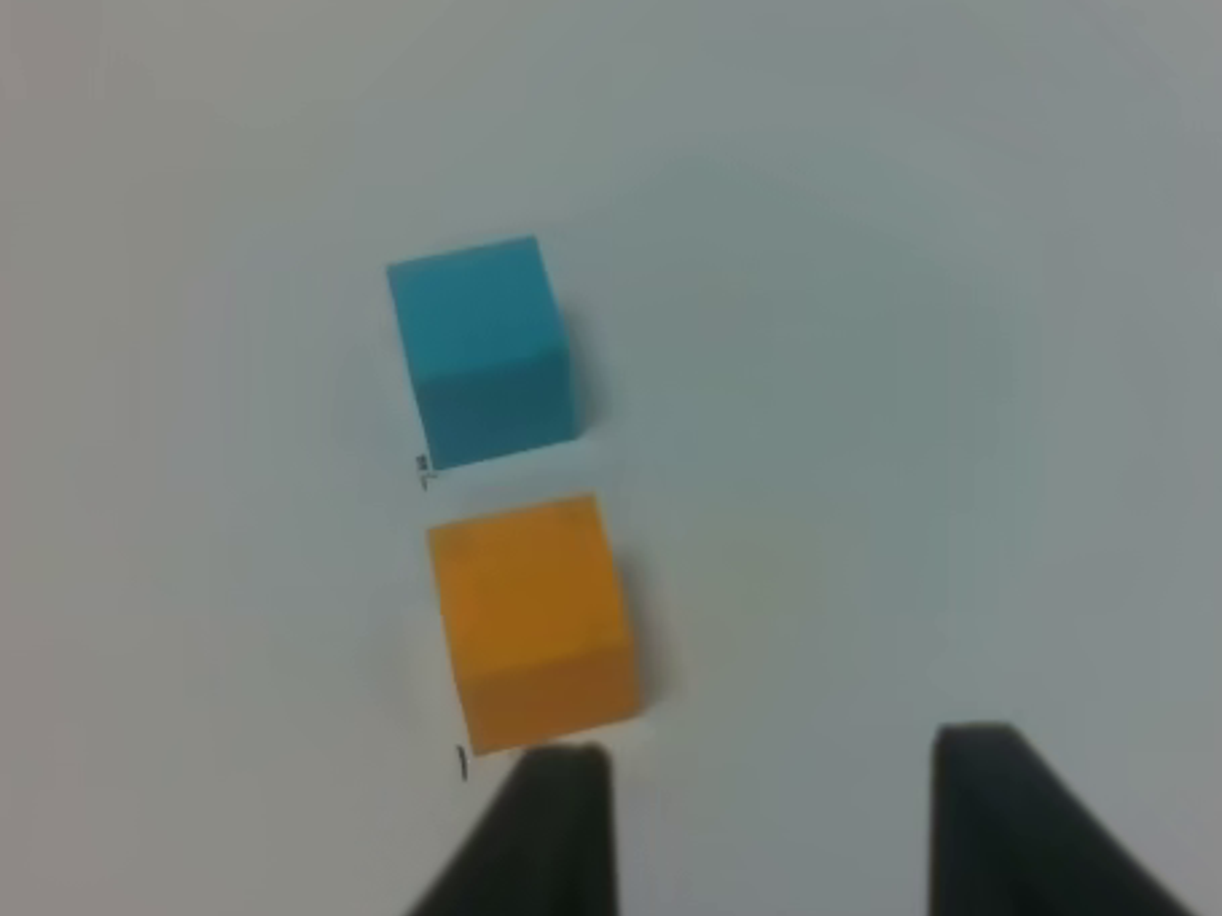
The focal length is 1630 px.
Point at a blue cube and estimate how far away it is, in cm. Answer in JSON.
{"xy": [482, 350], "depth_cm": 41.6}
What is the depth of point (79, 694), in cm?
40.3
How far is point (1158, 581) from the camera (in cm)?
42.8
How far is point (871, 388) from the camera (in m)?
0.468
